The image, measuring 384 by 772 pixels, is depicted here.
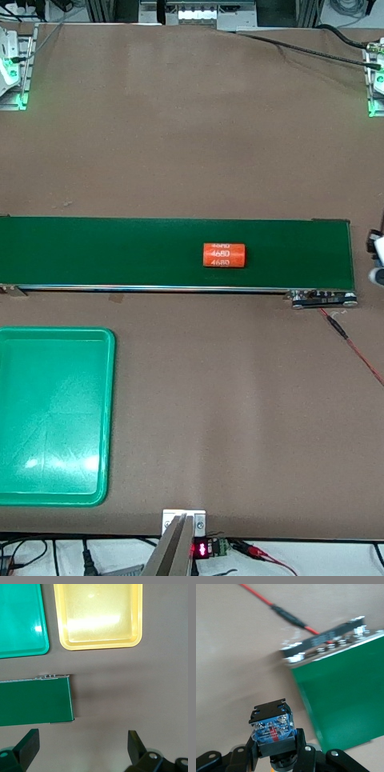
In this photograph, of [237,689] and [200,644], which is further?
[237,689]

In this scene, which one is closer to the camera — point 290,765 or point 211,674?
point 290,765

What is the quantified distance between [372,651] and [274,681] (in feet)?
0.500

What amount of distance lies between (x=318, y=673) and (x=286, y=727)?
91 mm

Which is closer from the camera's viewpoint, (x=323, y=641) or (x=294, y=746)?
(x=294, y=746)

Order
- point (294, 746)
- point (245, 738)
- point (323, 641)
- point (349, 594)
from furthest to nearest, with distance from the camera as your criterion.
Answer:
1. point (245, 738)
2. point (349, 594)
3. point (323, 641)
4. point (294, 746)

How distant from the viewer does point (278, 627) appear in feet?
0.774

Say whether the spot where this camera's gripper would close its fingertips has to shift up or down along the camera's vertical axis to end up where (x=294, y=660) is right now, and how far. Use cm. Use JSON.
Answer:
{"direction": "up", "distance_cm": 8.6}

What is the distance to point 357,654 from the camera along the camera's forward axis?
18.9cm

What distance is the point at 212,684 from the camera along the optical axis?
0.823ft

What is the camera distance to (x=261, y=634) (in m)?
0.236

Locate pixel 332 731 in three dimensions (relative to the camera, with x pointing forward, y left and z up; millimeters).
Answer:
(222, -62, -79)

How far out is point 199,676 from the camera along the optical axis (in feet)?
0.803

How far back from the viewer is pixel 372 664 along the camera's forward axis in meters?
0.195

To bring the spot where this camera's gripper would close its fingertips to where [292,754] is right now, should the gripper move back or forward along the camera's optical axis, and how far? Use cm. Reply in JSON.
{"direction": "back", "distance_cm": 2.8}

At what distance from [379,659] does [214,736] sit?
0.302 meters

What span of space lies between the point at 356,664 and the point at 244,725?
0.716ft

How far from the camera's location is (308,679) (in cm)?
19.5

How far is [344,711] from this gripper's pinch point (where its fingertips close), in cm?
10.4

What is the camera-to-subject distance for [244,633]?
23.3 cm

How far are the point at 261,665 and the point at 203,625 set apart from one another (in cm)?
10.4

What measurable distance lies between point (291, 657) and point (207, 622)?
0.142m

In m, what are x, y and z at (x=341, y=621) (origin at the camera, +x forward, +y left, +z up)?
(0.243, -0.081, 0.091)

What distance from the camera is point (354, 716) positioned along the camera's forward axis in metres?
0.217

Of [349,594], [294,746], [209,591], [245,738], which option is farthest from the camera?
[245,738]

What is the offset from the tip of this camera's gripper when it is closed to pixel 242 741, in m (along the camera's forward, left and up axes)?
(0.126, 0.080, -0.058)

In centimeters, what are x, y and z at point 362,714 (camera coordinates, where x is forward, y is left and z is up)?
(21.7, -10.4, -5.3)
